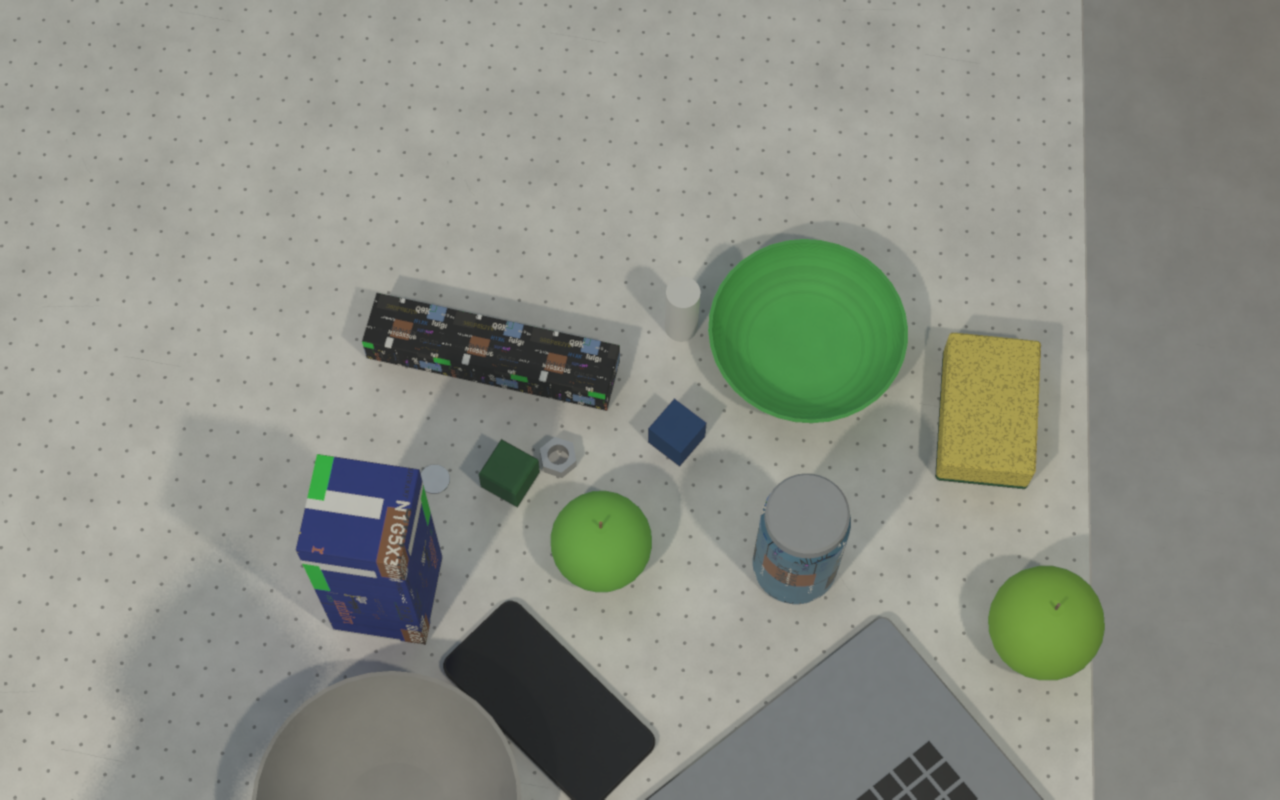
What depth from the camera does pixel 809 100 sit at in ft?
5.879

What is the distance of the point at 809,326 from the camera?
1.714m

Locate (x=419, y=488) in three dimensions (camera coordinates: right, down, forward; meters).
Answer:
(-0.149, 0.060, 1.470)

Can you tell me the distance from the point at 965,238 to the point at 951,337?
4.38 inches

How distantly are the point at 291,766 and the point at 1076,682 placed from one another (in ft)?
1.900

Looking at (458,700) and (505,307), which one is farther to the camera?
(505,307)

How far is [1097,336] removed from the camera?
7.963 feet

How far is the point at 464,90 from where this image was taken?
1793mm

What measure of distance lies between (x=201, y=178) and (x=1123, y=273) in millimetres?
1137

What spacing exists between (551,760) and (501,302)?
37.0 centimetres

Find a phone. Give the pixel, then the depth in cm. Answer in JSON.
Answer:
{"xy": [549, 704], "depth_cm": 159.9}

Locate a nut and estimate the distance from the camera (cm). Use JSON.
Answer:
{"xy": [558, 446], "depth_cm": 167.1}

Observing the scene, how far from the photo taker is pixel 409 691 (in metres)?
1.568

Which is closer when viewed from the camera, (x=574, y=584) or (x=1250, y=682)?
(x=574, y=584)

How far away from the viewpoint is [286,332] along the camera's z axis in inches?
67.47

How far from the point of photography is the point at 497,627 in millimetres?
1620

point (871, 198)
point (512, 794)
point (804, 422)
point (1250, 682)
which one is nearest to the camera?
point (512, 794)

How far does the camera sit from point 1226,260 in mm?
2462

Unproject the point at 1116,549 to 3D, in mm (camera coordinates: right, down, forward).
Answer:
(512, 161, 2337)
